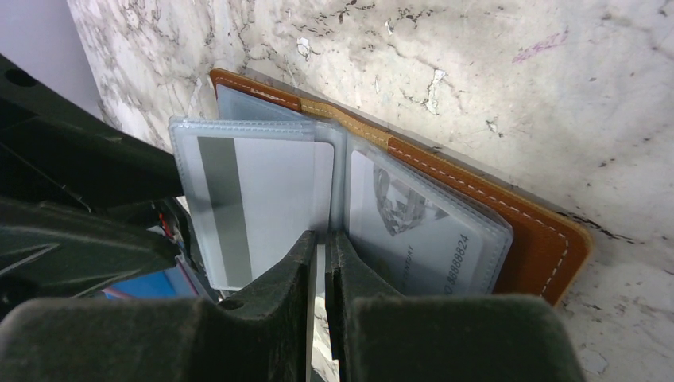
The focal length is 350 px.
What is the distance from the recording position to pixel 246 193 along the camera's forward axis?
13.8 centimetres

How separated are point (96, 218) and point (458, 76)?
12.2cm

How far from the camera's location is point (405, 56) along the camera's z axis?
9.6 cm

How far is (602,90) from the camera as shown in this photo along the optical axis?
6.5cm

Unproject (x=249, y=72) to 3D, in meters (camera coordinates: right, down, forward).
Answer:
(-0.044, -0.058, 0.166)

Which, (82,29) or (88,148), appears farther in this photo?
(82,29)

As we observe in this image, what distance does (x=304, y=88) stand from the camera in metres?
0.137

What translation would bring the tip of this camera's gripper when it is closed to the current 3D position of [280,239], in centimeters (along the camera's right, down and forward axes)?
(-1.9, 0.2, 0.2)

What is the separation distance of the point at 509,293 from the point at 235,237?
10.8 centimetres

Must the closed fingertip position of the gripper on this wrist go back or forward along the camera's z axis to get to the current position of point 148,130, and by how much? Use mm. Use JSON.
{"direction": "forward", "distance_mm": 239}

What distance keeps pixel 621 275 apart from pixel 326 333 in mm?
164

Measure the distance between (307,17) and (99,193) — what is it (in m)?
0.120

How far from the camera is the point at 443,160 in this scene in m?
0.095

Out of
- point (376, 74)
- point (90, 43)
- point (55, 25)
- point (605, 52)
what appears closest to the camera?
point (605, 52)

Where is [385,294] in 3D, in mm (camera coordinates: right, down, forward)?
(11, 23, 79)

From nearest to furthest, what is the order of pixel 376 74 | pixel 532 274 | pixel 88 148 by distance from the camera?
pixel 532 274 → pixel 376 74 → pixel 88 148

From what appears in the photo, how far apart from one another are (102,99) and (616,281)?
0.706 meters

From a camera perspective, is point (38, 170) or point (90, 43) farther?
point (90, 43)

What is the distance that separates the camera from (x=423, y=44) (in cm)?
9.1

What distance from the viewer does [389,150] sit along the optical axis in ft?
0.350

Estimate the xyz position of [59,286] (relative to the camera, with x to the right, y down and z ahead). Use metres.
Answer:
(-0.113, 0.038, 0.137)

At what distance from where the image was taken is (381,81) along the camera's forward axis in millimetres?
106

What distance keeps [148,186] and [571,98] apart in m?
0.153

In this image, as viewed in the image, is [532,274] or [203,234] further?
[203,234]

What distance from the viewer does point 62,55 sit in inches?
21.88

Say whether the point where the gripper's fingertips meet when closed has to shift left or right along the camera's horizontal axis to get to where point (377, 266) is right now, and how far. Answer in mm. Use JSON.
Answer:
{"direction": "right", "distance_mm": 21}

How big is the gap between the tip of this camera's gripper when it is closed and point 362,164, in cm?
4.7
